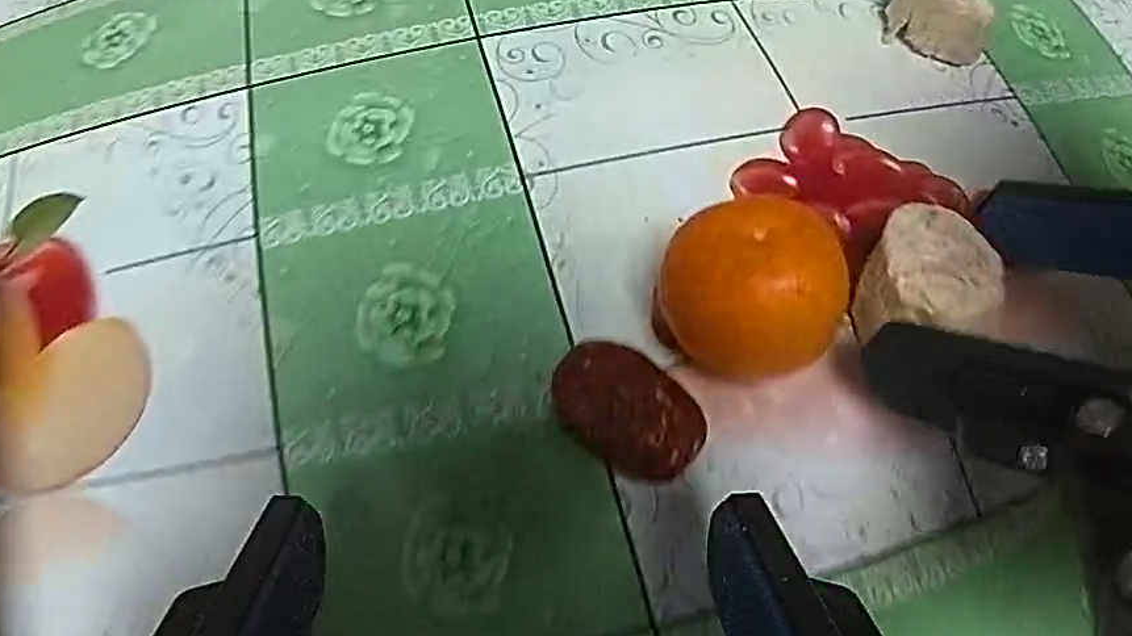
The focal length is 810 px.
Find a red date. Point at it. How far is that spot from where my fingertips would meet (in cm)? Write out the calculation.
Where the fingertips would meet: at (514, 512), depth ≈ 13.1 cm
Red date: at (630, 406), depth ≈ 13.3 cm
Ahead = object depth - fingertip depth = 13.3 - 13.1 = 0.2 cm
Right of the fingertips ≈ 1.9 cm
Down from the fingertips ≈ -1.7 cm
Total distance = sqrt(ahead^2 + right^2 + down^2) = sqrt(0.2^2 + 1.9^2 + (-1.7)^2) = 2.6 cm
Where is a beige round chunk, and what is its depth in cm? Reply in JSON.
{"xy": [930, 272], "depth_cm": 13.7}
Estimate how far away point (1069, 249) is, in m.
0.139
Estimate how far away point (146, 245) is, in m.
0.168
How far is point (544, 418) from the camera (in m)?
0.147
